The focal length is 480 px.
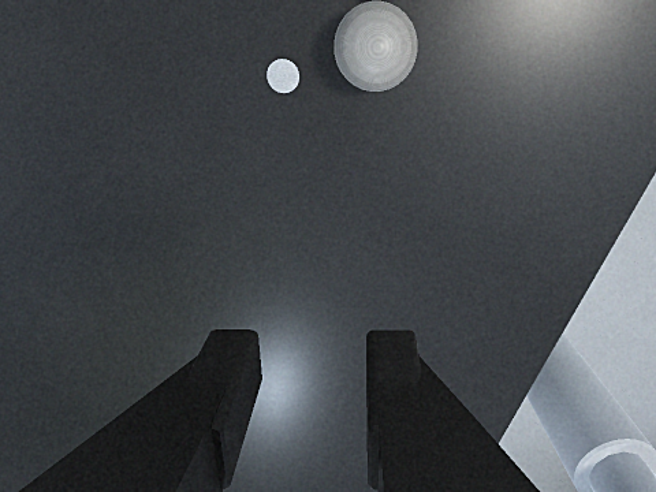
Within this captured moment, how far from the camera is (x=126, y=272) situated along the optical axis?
424mm

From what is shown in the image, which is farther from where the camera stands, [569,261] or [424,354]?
[424,354]

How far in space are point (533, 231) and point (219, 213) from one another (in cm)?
26.6

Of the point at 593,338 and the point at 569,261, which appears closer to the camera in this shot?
the point at 569,261

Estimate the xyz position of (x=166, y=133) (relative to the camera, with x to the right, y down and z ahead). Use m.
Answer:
(-0.124, -0.087, 0.378)

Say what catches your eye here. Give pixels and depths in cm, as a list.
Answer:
- ball (375, 45): 29.6 cm
- coin (283, 75): 35.7 cm

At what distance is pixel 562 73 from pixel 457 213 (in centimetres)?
13.2

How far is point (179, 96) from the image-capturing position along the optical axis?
0.37 metres

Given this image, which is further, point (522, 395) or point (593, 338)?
point (593, 338)

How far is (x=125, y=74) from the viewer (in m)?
0.36

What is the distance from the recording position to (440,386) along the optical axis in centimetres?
8.4

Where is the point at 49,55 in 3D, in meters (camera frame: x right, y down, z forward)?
(-0.200, -0.138, 0.360)

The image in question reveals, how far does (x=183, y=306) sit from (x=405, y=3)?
308mm

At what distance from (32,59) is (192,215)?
15.5 centimetres

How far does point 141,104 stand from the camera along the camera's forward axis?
37.1 centimetres

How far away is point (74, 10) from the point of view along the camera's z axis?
34.8 centimetres

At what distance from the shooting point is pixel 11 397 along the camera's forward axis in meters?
0.48

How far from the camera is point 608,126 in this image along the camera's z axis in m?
0.36
